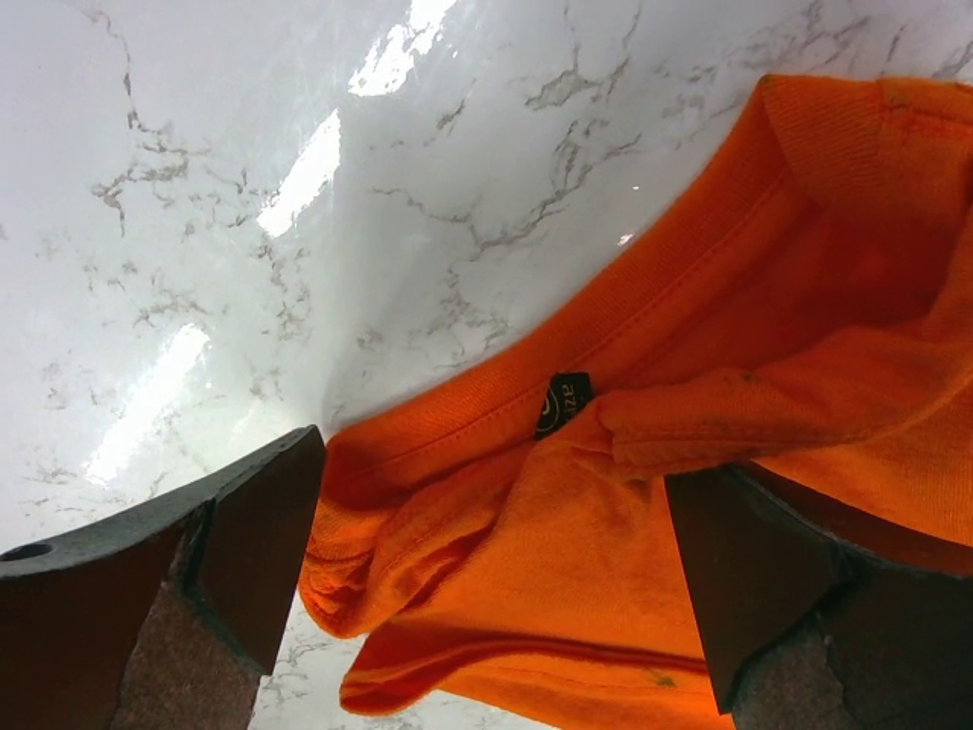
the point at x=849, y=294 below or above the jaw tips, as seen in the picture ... Above
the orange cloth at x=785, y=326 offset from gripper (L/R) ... Right 6.2 cm
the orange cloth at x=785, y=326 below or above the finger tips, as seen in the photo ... Above
